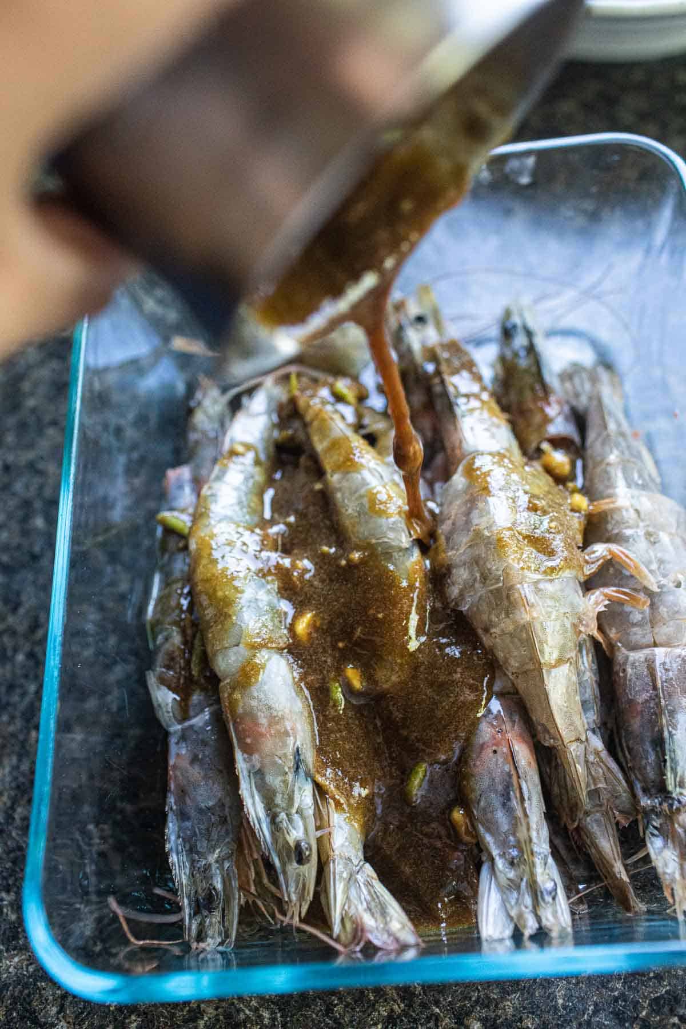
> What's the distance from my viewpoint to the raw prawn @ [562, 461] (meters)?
Around 0.266 m.
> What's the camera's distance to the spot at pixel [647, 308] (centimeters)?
Around 28.4 cm.
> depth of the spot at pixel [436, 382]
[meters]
Around 0.276 m.
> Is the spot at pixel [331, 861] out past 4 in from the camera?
Yes.
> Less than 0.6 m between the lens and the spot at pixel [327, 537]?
Yes.
